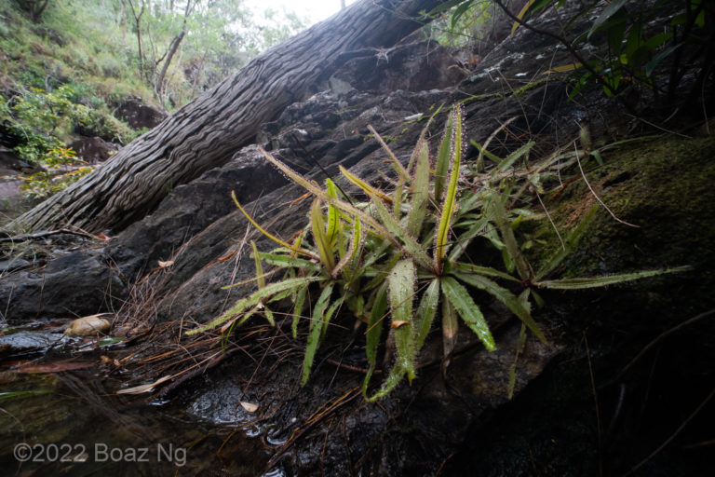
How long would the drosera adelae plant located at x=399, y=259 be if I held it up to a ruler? Roughly 563 mm.
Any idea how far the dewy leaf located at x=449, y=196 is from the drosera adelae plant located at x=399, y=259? Estimated: 91 mm.
